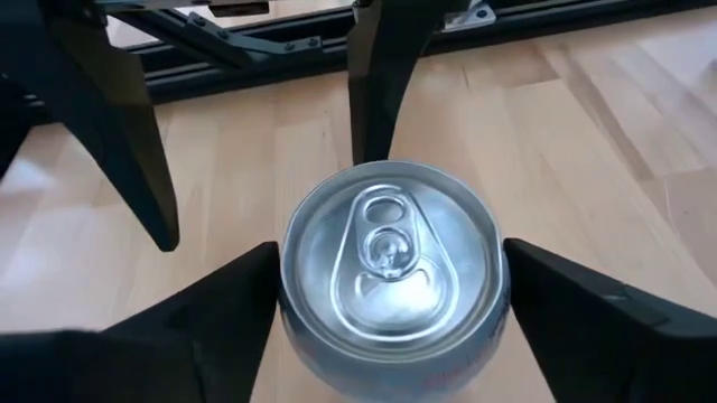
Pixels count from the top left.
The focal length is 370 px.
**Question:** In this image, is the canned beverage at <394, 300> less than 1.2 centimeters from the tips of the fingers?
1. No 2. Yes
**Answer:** 1. No

